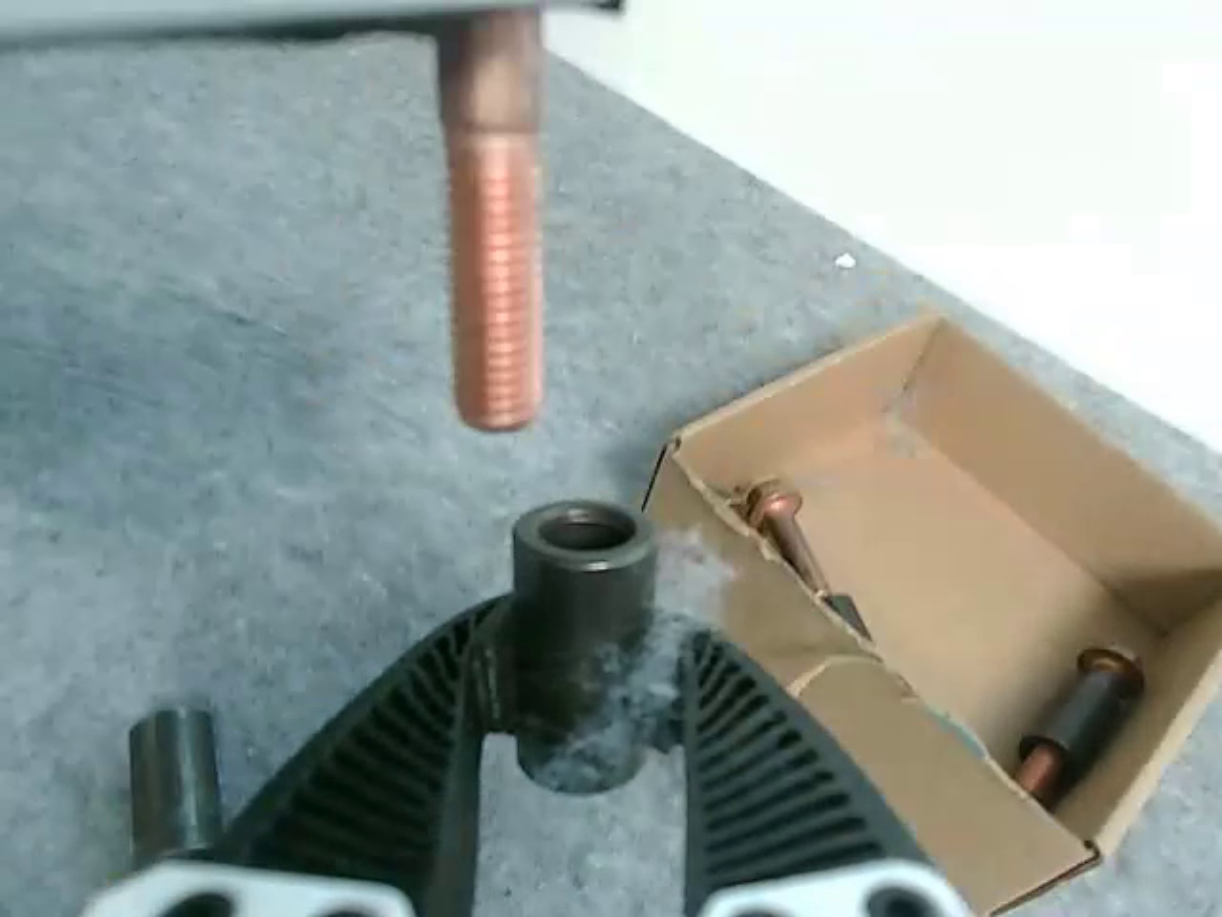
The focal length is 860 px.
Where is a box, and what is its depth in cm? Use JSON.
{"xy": [995, 539], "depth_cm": 33.9}
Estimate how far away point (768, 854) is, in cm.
8.2
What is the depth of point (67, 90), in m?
0.392
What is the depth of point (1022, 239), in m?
0.440
